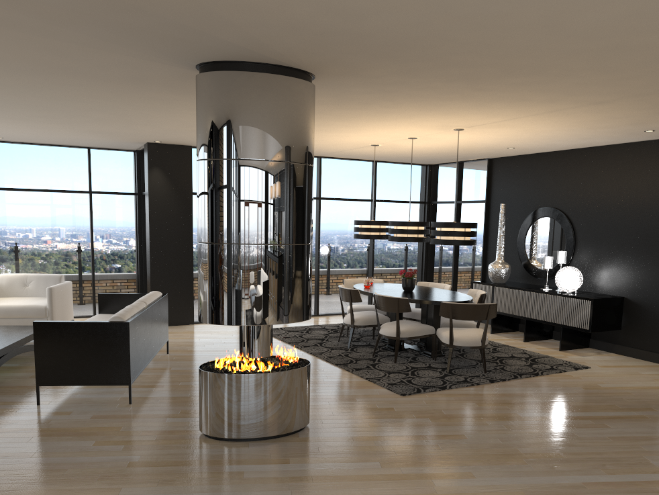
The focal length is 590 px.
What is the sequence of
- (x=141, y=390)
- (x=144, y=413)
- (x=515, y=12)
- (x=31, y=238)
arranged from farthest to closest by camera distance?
(x=31, y=238), (x=141, y=390), (x=144, y=413), (x=515, y=12)

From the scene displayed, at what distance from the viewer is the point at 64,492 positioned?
3470mm

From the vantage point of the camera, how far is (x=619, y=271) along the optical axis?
7771 mm

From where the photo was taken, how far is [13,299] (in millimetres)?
7825

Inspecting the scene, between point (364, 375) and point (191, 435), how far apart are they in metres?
2.32

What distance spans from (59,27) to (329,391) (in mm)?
3770

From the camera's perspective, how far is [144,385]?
229 inches

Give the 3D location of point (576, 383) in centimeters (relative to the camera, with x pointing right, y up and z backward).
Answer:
(264, -145, -623)

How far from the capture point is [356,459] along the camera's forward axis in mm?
4058

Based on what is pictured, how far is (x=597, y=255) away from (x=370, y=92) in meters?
4.65

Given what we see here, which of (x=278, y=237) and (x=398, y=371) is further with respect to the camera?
(x=398, y=371)

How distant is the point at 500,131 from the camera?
7.10 m

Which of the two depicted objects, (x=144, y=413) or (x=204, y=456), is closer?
(x=204, y=456)

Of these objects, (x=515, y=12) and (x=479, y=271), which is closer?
(x=515, y=12)

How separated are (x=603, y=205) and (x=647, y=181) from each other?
0.67 m

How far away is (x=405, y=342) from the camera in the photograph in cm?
812

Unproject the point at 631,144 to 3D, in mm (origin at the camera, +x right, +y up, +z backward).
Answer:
(3843, 1304, -7682)

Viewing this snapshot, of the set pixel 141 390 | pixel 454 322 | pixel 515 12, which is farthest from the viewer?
pixel 454 322

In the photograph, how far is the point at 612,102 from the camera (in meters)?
5.29

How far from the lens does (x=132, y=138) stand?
333 inches

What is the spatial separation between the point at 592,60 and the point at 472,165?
6348 millimetres

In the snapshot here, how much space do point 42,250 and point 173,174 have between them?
2.50 m

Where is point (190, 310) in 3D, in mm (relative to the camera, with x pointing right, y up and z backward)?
(-2176, -986, -9211)
